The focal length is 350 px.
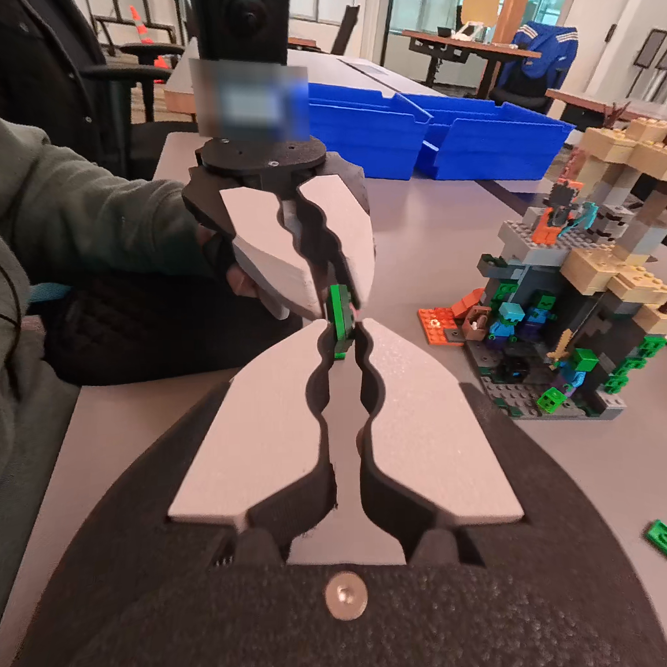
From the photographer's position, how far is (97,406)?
235mm

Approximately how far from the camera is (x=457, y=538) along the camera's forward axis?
60 millimetres

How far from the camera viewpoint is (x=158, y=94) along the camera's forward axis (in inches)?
140.67

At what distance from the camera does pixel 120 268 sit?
1.044 ft

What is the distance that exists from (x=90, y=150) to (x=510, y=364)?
1.321m

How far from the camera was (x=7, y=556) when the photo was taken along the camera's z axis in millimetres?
164

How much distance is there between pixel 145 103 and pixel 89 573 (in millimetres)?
1836

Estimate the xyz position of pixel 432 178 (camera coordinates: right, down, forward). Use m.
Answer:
(0.188, -0.289, 0.672)

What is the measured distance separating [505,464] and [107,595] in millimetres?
72

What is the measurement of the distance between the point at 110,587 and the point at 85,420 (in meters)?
0.211

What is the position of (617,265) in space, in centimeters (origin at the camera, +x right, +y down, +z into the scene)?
(19.8, -4.6, 24.1)

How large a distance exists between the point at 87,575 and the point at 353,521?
160 mm

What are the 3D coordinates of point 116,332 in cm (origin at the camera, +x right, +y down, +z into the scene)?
(-15.4, 0.0, 26.0)

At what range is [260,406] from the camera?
0.087m

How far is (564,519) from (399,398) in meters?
0.041

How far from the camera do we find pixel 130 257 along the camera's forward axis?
1.014ft

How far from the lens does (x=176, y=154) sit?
61.9cm

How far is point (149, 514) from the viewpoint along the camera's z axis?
0.209ft
